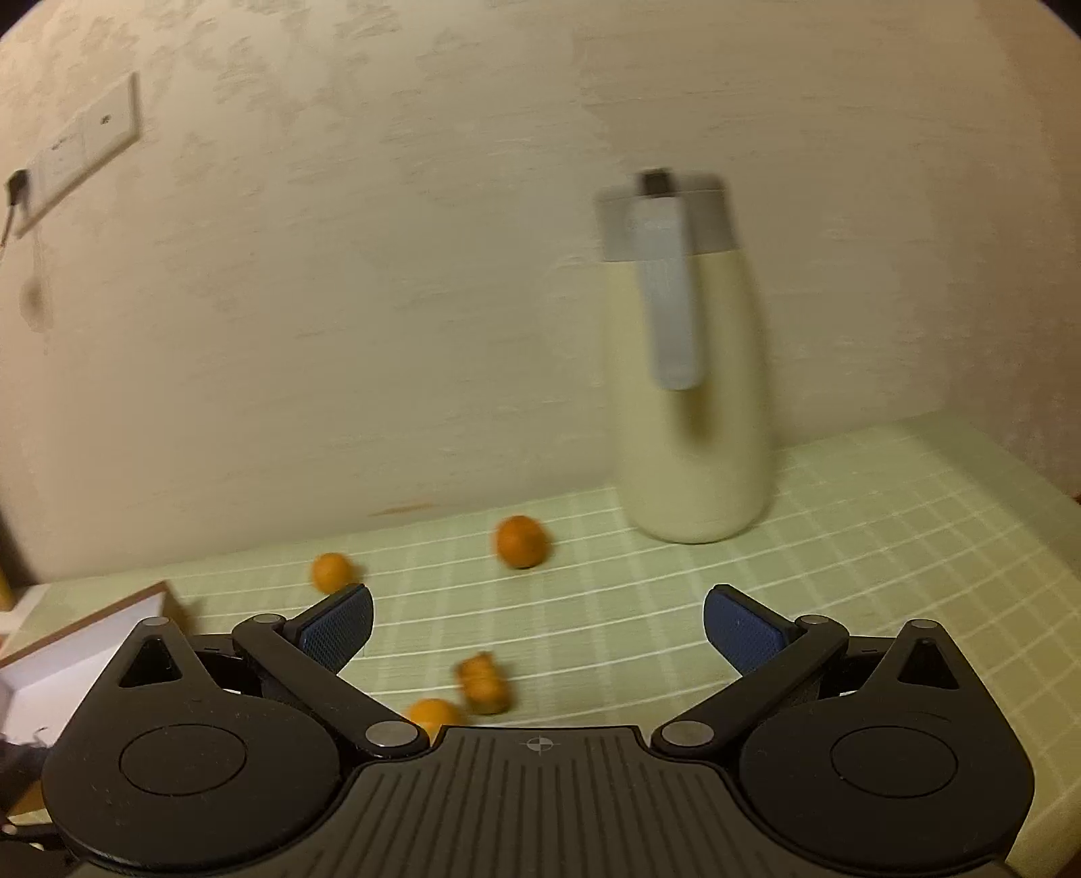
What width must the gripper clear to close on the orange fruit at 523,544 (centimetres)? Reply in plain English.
My estimate is 4.3 cm.

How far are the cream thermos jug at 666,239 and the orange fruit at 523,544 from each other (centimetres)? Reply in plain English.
24.4 cm

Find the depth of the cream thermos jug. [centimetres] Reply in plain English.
25.5 cm.

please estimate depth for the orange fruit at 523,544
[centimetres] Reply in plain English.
The orange fruit at 523,544 sits about 38.9 cm away.

